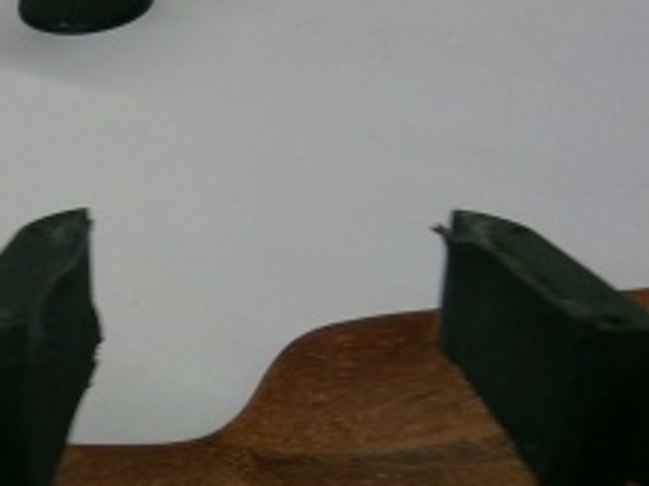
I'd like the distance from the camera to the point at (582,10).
39.0 centimeters.

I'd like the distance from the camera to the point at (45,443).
7.0 centimeters.

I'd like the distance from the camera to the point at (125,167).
26.5 centimeters.

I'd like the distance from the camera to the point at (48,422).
7.1 centimeters.

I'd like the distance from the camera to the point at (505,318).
8.7 centimeters.

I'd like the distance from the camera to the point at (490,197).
26.8 centimeters.

